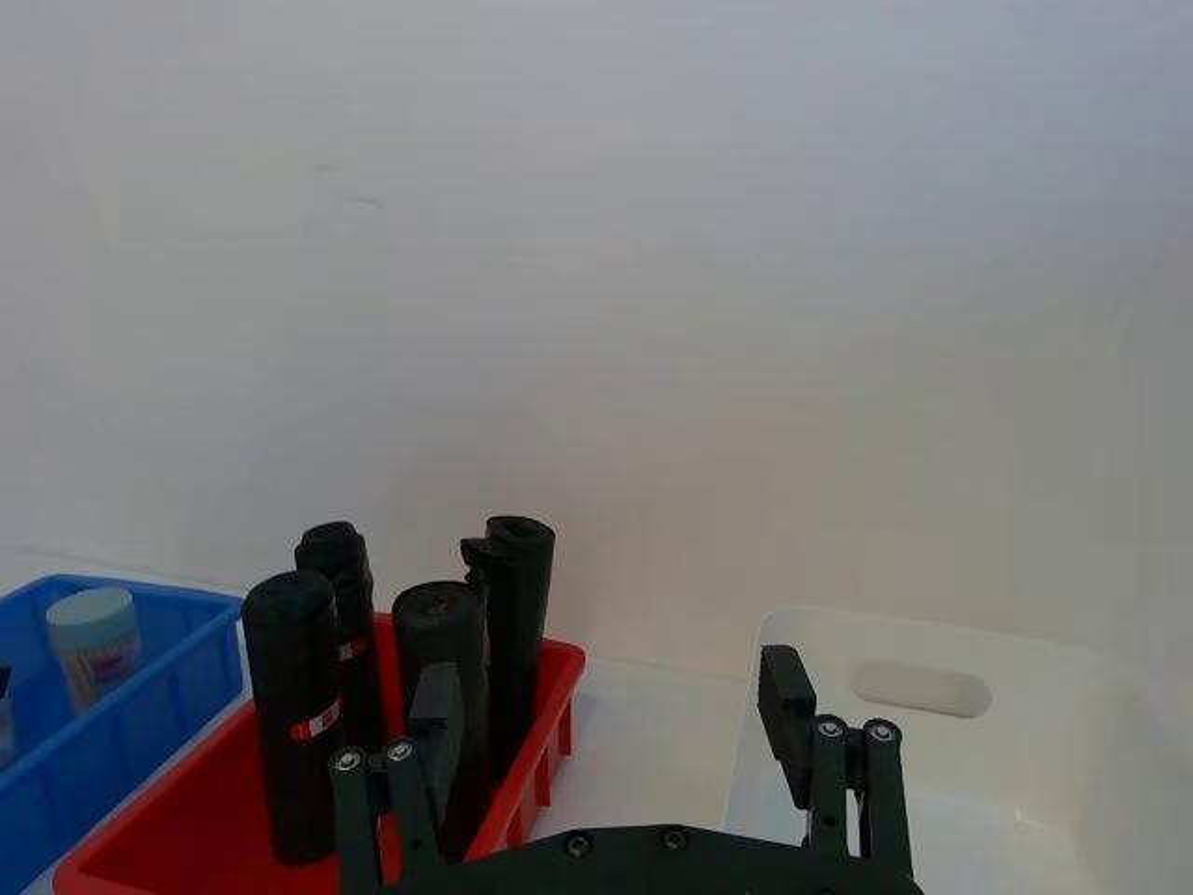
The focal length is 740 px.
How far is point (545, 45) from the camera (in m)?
0.46
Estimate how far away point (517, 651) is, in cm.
44.0
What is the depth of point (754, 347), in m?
0.49
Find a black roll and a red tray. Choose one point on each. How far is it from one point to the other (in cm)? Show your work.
Black roll: pixel (287, 614), depth ≈ 35.4 cm
Red tray: pixel (192, 838), depth ≈ 38.0 cm
Difference in the image plane ≈ 13.8 cm
Depth difference = 38.0 - 35.4 = 2.6 cm
Straight-line distance = √(difference in the image plane² + depth difference²) = √(13.8² + 2.6²) = 14.0 cm
